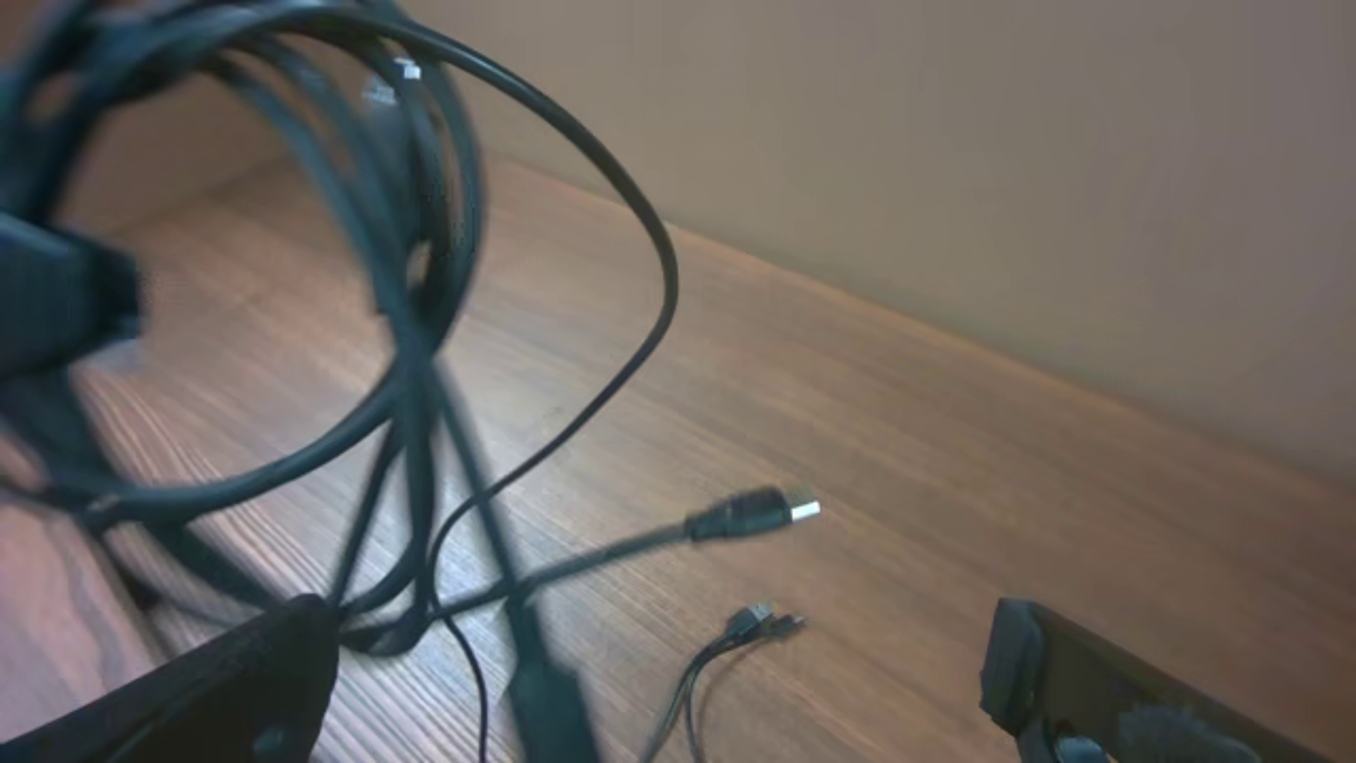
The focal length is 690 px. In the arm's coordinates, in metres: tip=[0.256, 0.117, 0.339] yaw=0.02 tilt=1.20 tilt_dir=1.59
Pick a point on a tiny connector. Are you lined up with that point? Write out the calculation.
Tiny connector: at (755, 511)
Where the gripper would land, going straight down: below the picture
Gap right in the picture ~ 0.059 m
Gap up in the picture ~ 0.252 m
Picture right, in the arm's axes = (cos(yaw), sin(yaw)) = (cos(0.02), sin(0.02)) = (1.000, 0.020)
Picture up, in the arm's axes = (-sin(yaw), cos(yaw)) = (-0.020, 1.000)
Move = gap right * picture right + gap up * picture up = 0.059 * (1.000, 0.020) + 0.252 * (-0.020, 1.000) = (0.054, 0.253) m
Target = tip + move = (0.256, 0.117) + (0.054, 0.253) = (0.310, 0.370) m
Distance to move = sqrt(0.054**2 + 0.253**2) = 0.259 m
Lined up (within 0.02 m)? 0.259 >= 0.02, so no
